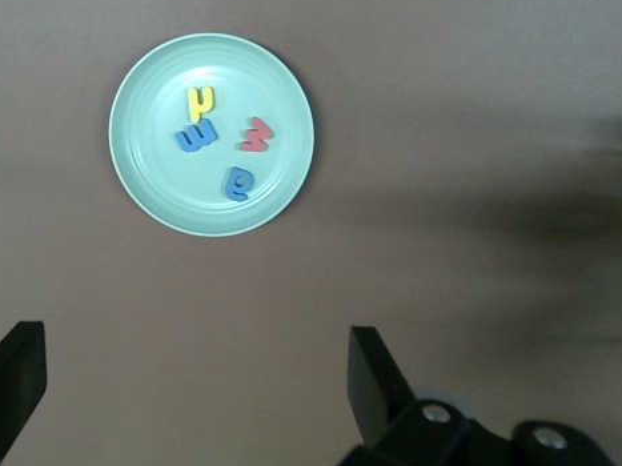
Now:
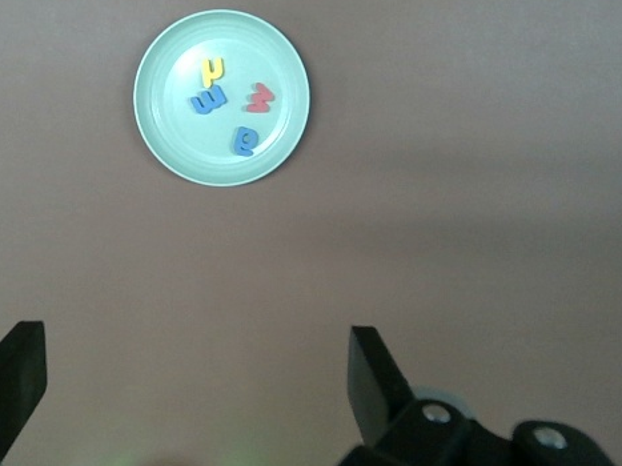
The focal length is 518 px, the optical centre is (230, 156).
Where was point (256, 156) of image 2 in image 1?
[251, 201]
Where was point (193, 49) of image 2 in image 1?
[179, 77]
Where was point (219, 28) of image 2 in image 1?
[209, 53]
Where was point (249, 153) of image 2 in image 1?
[243, 198]
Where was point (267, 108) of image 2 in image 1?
[264, 147]
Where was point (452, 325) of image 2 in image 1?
[473, 396]
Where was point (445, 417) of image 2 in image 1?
on the gripper
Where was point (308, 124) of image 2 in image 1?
[312, 167]
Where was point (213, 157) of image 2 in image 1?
[202, 202]
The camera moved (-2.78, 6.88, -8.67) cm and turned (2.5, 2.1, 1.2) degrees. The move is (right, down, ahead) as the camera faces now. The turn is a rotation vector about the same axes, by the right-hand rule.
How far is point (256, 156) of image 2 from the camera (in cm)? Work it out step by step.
Match in image 1: (251, 201)
Lens distortion: small
With the camera's turn undone = (251, 201) rotated by (-2.5, -2.1, -1.2) degrees = (233, 224)
Disparity in y = 224 − 156 = 68 px
Pixels from centre = 224 − 156 = 68 px
Depth = (focal length × move down − pixels from centre × move ahead) ÷ disparity = (518 × 6.88 − 68 × (-8.67)) ÷ 68 = (3563.84 − (-589.56)) ÷ 68 = 4153.4 ÷ 68 = 61.1 cm
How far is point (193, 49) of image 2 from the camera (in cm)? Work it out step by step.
Match in image 1: (179, 77)
Lens distortion: small
With the camera's turn undone = (179, 77) rotated by (-2.5, -2.1, -1.2) degrees = (159, 101)
Disparity in y = 101 − 49 = 52 px
Pixels from centre = 101 − 156 = -55 px
Depth = (focal length × move down − pixels from centre × move ahead) ÷ disparity = (518 × 6.88 − (-55) × (-8.67)) ÷ 52 = (3563.84 − 476.85) ÷ 52 = 3086.99 ÷ 52 = 59.4 cm
